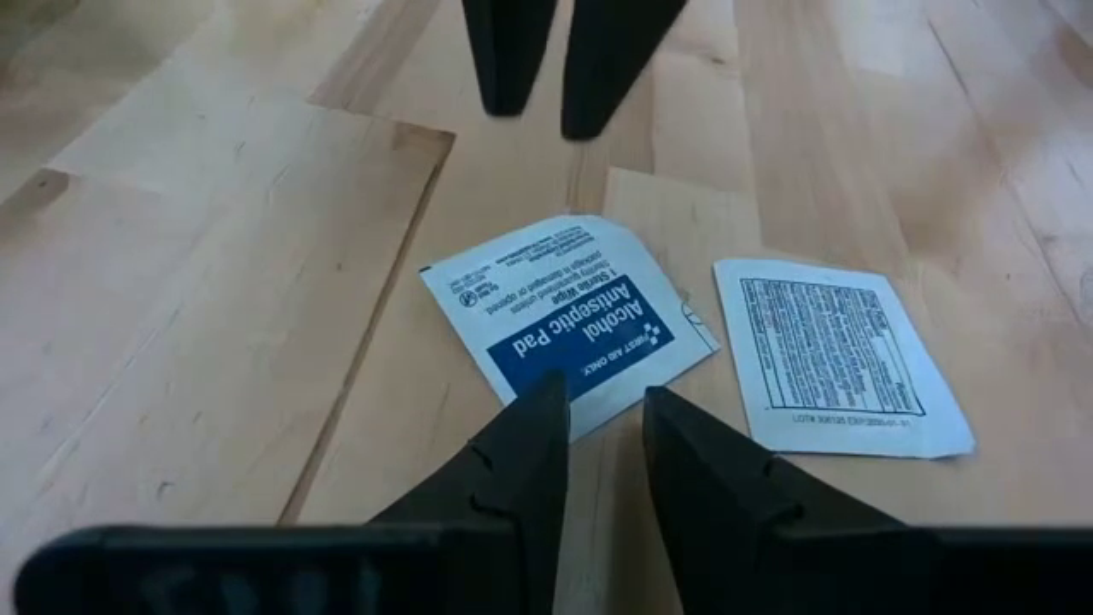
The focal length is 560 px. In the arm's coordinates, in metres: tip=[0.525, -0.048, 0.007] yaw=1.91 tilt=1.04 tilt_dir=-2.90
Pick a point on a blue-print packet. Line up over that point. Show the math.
Blue-print packet: pixel (572, 325)
Going straight down, the gripper lands at: (602, 408)
Error right in the picture ≈ -0.006 m
Error up in the picture ≈ 0.016 m
Picture right, in the arm's axes = (cos(yaw), sin(yaw)) = (cos(1.91), sin(1.91)) = (-0.333, 0.943)
Picture up, in the arm's axes = (-sin(yaw), cos(yaw)) = (-0.943, -0.333)
Move = error right * picture right + error up * picture up = -0.006 * (-0.333, 0.943) + 0.016 * (-0.943, -0.333) = (-0.013, -0.011) m
Goal = tip + move = (0.525, -0.048) + (-0.013, -0.011) = (0.512, -0.059) m
Length of the move = sqrt((-0.013)^2 + (-0.011)^2) = 0.017 m
Lined up before moving (within 0.02 m)? 0.017 < 0.02, so yes
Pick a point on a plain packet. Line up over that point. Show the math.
Plain packet: pixel (835, 356)
Going straight down, the gripper lands at: (602, 408)
Error right in the picture ≈ 0.051 m
Error up in the picture ≈ 0.013 m
Picture right, in the arm's axes = (cos(yaw), sin(yaw)) = (cos(1.91), sin(1.91)) = (-0.333, 0.943)
Picture up, in the arm's axes = (-sin(yaw), cos(yaw)) = (-0.943, -0.333)
Move = error right * picture right + error up * picture up = 0.051 * (-0.333, 0.943) + 0.013 * (-0.943, -0.333) = (-0.029, 0.044) m
Goal = tip + move = (0.525, -0.048) + (-0.029, 0.044) = (0.496, -0.004) m
Length of the move = sqrt((-0.029)^2 + 0.044^2) = 0.053 m
Lined up before moving (within 0.02 m)? 0.053 >= 0.02, so no
